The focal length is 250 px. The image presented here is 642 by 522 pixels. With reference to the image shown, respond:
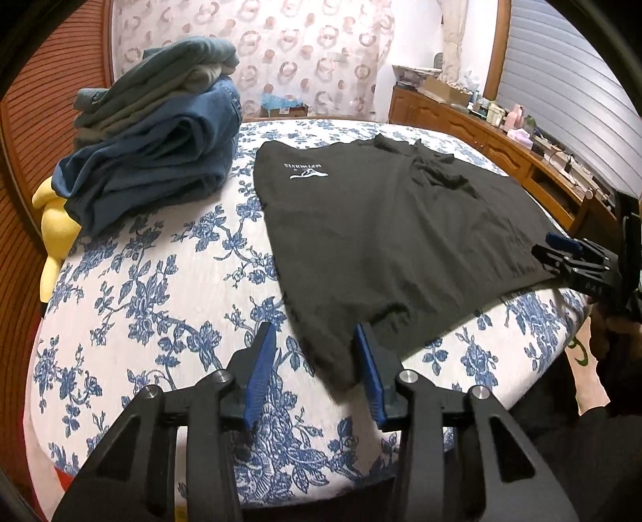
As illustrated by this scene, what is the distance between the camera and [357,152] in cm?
29.1

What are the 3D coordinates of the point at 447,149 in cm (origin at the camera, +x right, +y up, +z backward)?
(25.3, 23.4, -38.5)

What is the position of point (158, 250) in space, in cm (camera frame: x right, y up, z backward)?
(-12.1, 1.6, -16.3)

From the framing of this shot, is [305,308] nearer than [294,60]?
Yes

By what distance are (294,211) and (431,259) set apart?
11.4 centimetres

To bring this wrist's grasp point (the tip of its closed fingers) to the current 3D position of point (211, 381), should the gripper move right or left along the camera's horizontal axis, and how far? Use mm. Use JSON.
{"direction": "left", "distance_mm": 34}

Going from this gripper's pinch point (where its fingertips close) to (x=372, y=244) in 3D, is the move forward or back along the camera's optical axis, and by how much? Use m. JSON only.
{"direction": "forward", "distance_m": 0.043}

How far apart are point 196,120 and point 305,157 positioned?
145 millimetres

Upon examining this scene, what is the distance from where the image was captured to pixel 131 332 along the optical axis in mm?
119

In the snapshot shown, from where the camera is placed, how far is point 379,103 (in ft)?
6.007

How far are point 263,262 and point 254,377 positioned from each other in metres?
0.095

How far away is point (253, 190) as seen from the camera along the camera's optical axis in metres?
0.221

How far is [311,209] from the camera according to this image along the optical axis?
0.199 metres

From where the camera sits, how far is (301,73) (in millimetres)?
1507

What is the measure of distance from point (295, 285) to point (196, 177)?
133mm

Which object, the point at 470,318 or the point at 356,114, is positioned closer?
the point at 470,318

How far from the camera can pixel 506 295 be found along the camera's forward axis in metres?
0.162

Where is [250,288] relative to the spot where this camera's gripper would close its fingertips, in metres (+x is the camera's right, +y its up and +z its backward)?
(-0.040, 0.025, -0.019)

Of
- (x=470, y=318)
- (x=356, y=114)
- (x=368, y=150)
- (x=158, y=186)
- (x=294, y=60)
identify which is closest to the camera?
(x=470, y=318)

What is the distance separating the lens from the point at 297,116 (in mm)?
1601

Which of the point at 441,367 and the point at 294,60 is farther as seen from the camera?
the point at 294,60

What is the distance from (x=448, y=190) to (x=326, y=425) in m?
0.264

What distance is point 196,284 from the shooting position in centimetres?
14.7

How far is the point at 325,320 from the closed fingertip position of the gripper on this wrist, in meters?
0.010

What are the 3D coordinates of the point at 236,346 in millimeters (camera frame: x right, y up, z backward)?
(-42, -40, -124)

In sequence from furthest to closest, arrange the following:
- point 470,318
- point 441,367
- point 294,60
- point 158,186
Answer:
point 294,60, point 158,186, point 470,318, point 441,367

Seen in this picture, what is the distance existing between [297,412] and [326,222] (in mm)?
136
